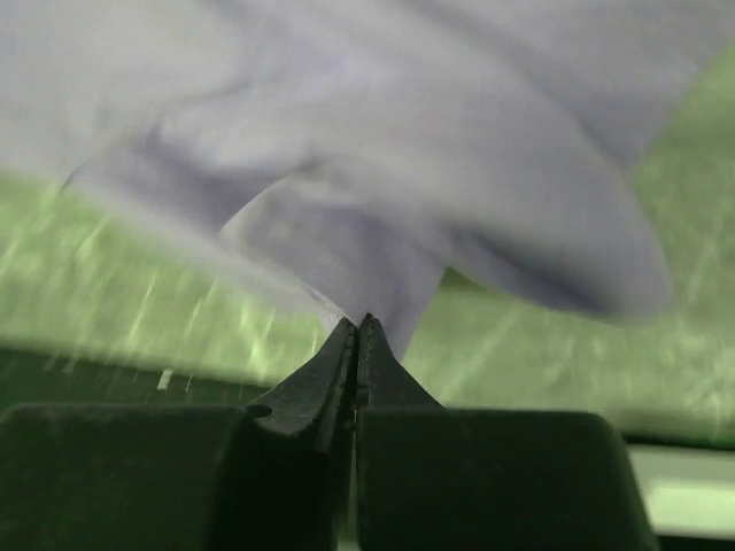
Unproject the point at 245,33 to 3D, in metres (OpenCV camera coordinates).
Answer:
(-0.047, -0.085, 0.159)

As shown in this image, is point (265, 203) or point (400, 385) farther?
point (265, 203)

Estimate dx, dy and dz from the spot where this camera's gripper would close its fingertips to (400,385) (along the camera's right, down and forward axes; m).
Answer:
(0.010, 0.004, -0.060)

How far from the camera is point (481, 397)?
0.743 ft

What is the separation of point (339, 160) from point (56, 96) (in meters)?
0.115

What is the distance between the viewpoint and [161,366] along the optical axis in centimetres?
23.7

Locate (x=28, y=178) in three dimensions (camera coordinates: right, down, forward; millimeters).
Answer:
(-153, -42, 196)

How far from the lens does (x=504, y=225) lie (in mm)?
178

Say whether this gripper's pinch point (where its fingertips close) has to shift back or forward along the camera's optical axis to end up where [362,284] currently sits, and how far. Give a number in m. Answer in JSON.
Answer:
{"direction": "forward", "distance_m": 0.030}

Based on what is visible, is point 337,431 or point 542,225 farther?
point 542,225

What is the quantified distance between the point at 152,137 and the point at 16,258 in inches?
4.04

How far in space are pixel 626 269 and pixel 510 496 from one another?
181mm

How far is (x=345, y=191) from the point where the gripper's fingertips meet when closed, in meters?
0.060

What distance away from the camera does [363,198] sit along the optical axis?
17.9 cm

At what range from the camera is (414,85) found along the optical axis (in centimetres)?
16.2

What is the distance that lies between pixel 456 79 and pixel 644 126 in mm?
71

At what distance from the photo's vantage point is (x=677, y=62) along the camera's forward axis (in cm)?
15.3

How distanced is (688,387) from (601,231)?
99 mm

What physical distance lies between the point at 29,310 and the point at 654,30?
0.299 meters

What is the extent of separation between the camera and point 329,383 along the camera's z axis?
90mm

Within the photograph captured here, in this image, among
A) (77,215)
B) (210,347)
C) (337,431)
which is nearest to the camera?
(337,431)

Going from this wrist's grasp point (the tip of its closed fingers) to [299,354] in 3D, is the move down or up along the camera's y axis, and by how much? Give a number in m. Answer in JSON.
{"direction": "down", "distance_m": 0.022}

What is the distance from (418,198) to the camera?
0.580 feet

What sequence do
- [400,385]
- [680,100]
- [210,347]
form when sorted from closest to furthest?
[400,385] < [680,100] < [210,347]

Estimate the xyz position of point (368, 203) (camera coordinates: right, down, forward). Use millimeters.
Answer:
(-4, -28, 180)

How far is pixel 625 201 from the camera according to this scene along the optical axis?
0.568ft

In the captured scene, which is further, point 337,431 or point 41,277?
point 41,277
